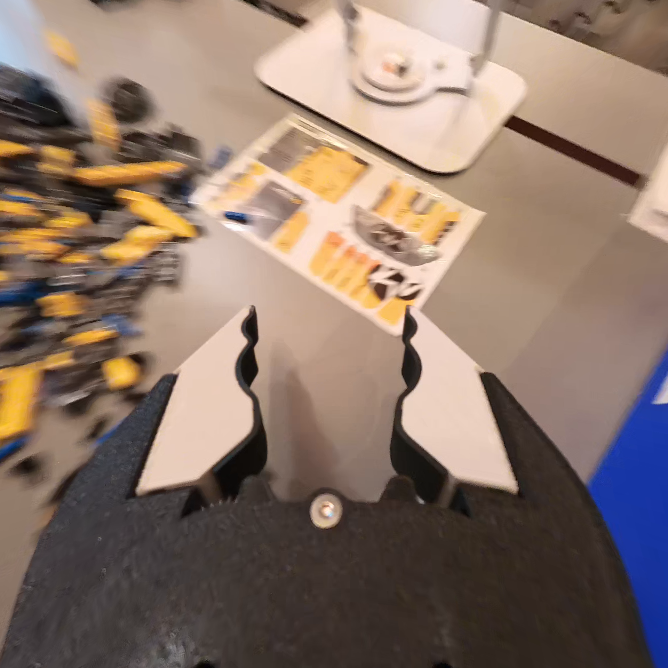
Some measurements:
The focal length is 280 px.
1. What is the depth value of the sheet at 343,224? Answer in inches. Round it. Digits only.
8
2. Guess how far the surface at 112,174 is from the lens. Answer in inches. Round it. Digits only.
8
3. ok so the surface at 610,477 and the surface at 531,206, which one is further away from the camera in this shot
surface at 531,206
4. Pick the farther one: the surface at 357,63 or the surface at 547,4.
surface at 547,4
